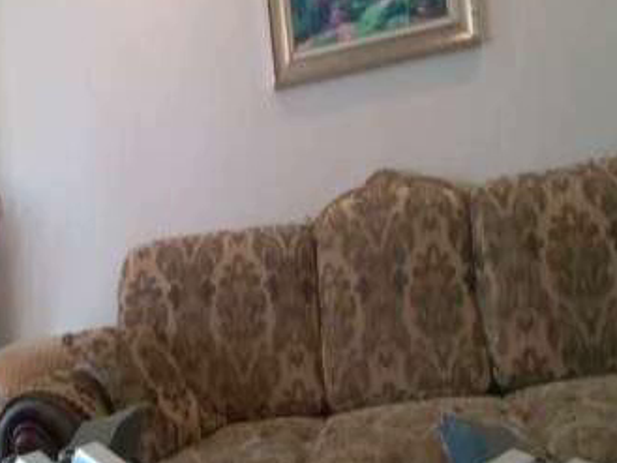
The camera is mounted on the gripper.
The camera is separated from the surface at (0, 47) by 2.64 m.
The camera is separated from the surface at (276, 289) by 2.15 m.
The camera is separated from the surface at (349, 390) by 2.05 m.
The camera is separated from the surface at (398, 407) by 1.90 m.
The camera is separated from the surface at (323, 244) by 2.19 m.
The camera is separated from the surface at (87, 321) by 2.53 m.
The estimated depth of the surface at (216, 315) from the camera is 2.16 m.
